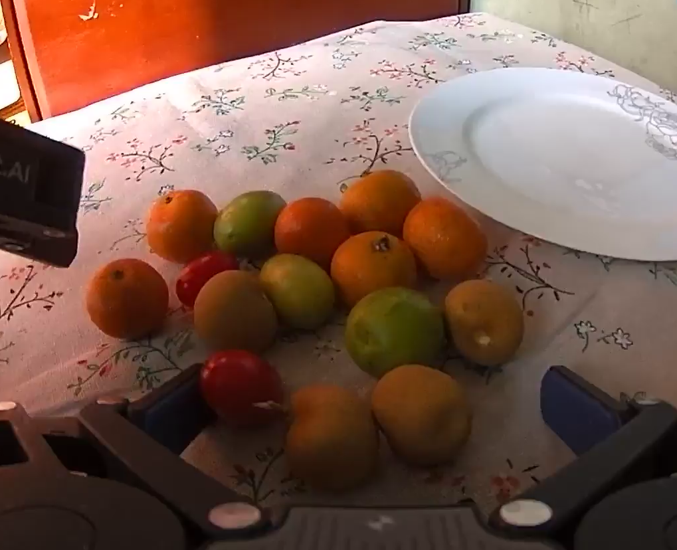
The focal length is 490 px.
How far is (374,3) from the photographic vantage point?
0.43 metres

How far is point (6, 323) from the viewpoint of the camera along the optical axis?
18.2 cm

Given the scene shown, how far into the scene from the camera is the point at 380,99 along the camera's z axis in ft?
1.06

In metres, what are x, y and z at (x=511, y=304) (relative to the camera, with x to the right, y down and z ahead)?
(0.055, 0.010, 0.152)

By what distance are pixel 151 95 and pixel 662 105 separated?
0.38 metres

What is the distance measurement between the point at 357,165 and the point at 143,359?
0.496 feet

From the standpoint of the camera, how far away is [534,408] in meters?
0.15

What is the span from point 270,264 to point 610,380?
0.13 metres

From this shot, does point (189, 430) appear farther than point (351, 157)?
No

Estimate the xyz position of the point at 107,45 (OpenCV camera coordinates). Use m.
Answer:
(-0.195, -0.186, 0.346)

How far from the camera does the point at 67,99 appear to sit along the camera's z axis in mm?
356

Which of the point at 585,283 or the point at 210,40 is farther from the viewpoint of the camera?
the point at 210,40

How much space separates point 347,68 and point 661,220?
0.26 metres

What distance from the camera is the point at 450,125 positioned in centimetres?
26.7

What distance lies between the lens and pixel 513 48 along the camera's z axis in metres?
0.38

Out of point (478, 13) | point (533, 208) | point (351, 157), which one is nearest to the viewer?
point (533, 208)

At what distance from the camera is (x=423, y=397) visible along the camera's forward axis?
0.418 ft

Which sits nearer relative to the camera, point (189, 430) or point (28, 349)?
point (189, 430)

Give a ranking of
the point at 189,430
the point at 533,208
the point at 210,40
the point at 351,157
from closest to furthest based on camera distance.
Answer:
the point at 189,430, the point at 533,208, the point at 351,157, the point at 210,40

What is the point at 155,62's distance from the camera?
14.71 inches

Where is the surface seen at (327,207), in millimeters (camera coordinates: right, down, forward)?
(-4, -26, 193)

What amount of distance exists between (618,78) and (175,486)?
399 millimetres

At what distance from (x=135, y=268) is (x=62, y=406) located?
5.7cm
